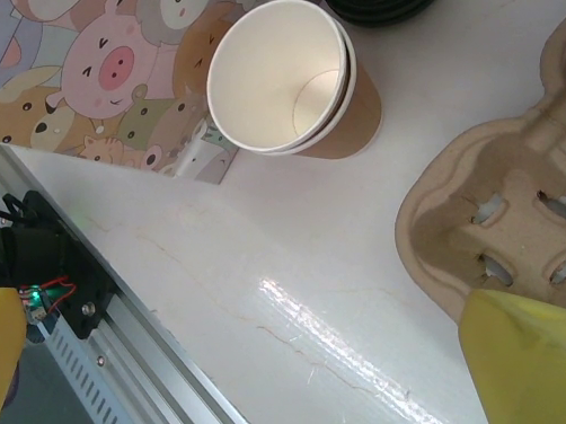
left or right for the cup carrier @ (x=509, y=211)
That's right.
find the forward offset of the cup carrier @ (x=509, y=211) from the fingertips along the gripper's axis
140 millimetres ahead.
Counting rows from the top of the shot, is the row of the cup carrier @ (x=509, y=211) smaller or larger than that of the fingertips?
The row number is smaller for the cup carrier @ (x=509, y=211).
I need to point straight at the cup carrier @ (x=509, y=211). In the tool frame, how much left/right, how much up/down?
Go 152 millimetres right and 69 millimetres down.
